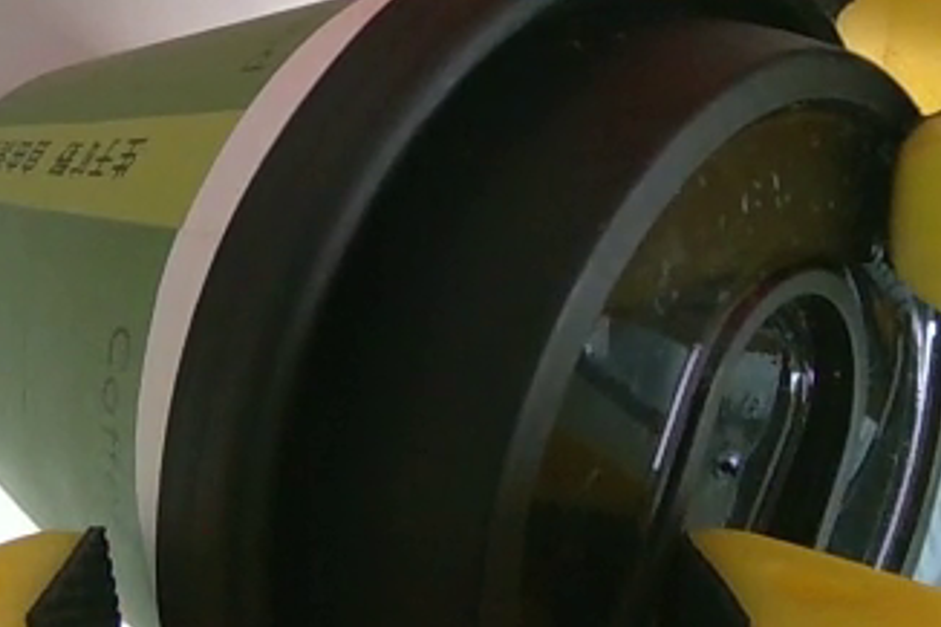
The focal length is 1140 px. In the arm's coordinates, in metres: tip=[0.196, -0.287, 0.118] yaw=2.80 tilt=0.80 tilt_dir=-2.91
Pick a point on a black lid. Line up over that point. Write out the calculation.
Black lid: pixel (596, 426)
Going straight down, the gripper lands at: (384, 585)
Gap right in the image ≈ 0.003 m
Gap up in the image ≈ 0.017 m
Image right, in the arm's axes = (cos(yaw), sin(yaw)) = (cos(2.80), sin(2.80)) = (-0.942, 0.335)
Image up, in the arm's axes = (-sin(yaw), cos(yaw)) = (-0.335, -0.942)
Move = gap right · image right + gap up · image up = 0.003 · (-0.942, 0.335) + 0.017 · (-0.335, -0.942) = (-0.009, -0.015) m
Target = tip + move = (0.196, -0.287) + (-0.009, -0.015) = (0.187, -0.302) m
Length of the move = √((-0.009)² + (-0.015)²) = 0.017 m
Lined up before moving (within 0.02 m)? 0.017 < 0.02, so yes
